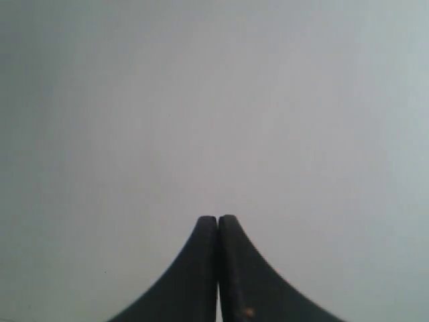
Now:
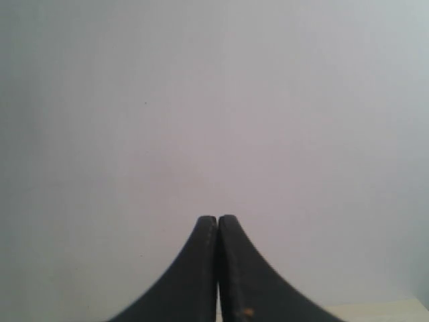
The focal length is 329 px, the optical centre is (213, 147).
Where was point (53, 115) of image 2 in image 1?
[69, 97]
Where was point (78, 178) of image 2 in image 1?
[70, 171]
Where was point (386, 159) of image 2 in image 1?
[393, 262]
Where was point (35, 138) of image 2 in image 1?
[40, 114]
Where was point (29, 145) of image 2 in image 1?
[32, 120]
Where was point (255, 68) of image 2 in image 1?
[293, 123]
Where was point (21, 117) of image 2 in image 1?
[35, 87]
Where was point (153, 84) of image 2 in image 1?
[184, 103]
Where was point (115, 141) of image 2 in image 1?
[123, 146]
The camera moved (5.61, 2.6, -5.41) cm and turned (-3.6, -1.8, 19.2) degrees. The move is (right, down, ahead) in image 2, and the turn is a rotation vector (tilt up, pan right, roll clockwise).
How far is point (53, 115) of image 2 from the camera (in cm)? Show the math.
Same point in image 1: (69, 97)
Lens distortion: small
With the camera's turn undone = (69, 97) rotated by (3.6, 1.8, -19.2) degrees = (68, 125)
Shift in x = 68 - 53 = 15 px
Pixels from centre = 68 - 213 = -145 px
Depth = (focal length × move right - pixels from centre × move ahead) / shift = (329 × 5.61 - (-145) × (-5.41)) / 15 = (1845.69 - 784.45) / 15 = 1061.24 / 15 = 70.7 cm
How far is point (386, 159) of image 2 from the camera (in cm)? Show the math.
Same point in image 1: (393, 262)
Lens distortion: small
With the camera's turn undone = (393, 262) rotated by (3.6, 1.8, -19.2) degrees = (429, 175)
Shift in x = 429 - 386 = 43 px
Pixels from centre = 429 - 213 = 216 px
Depth = (focal length × move right - pixels from centre × move ahead) / shift = (329 × 5.61 - 216 × (-5.41)) / 43 = (1845.69 - (-1168.56)) / 43 = 3014.25 / 43 = 70.1 cm
